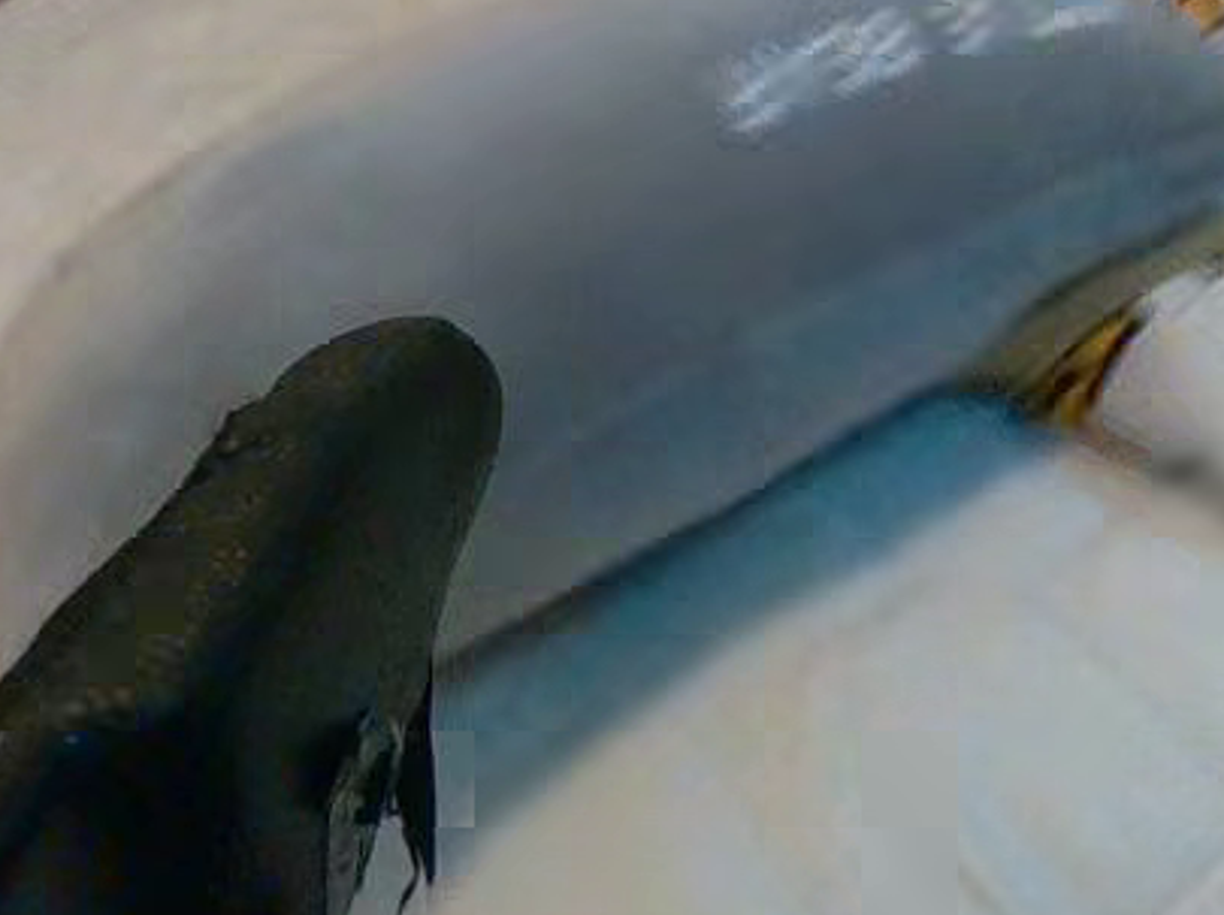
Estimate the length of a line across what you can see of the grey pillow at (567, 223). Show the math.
Physical size ≈ 16.0 cm
Endpoints: (461, 23), (717, 506)
Size in pixels = √((717 - 461)² + (506 - 23)²) = 547 px
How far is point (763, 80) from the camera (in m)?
0.340
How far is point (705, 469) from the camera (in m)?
0.344
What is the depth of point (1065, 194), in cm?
37.0
